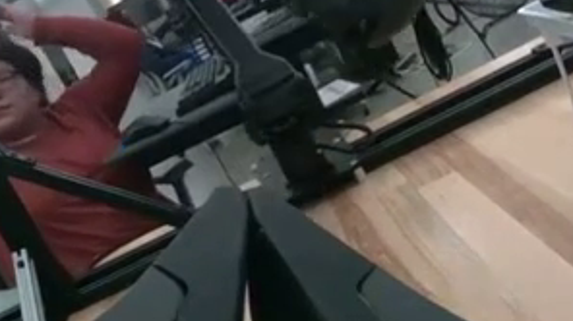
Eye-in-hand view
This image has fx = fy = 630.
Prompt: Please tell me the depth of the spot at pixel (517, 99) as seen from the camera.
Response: Approximately 75 cm

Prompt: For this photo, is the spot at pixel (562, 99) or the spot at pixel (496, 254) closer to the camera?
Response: The spot at pixel (496, 254)

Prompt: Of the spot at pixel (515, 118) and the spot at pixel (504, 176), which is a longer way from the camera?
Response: The spot at pixel (515, 118)

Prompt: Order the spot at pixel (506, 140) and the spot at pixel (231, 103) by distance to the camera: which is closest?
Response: The spot at pixel (506, 140)

